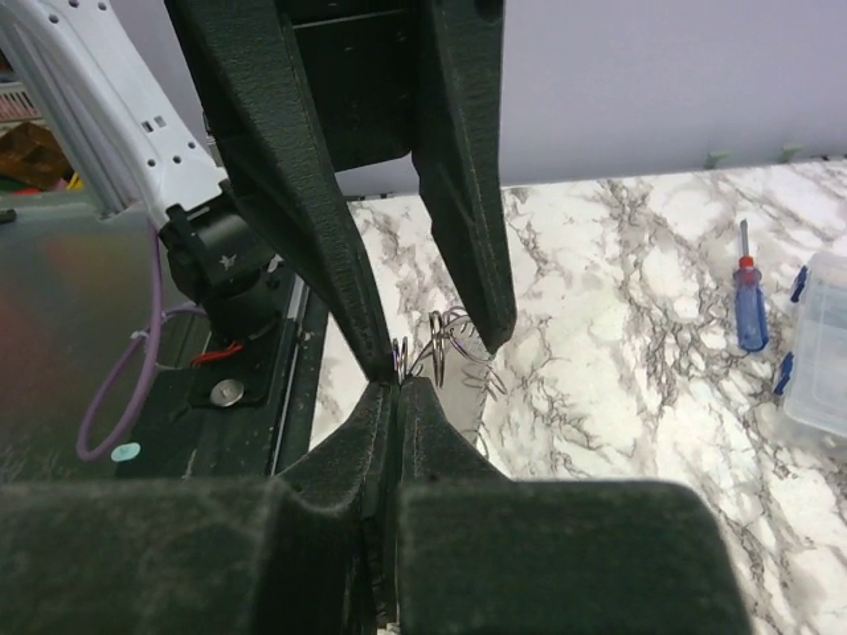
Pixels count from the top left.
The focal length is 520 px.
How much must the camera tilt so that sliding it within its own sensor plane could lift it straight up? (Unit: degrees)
roughly 44 degrees
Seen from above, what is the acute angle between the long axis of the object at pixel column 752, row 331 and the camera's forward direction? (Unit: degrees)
roughly 23 degrees
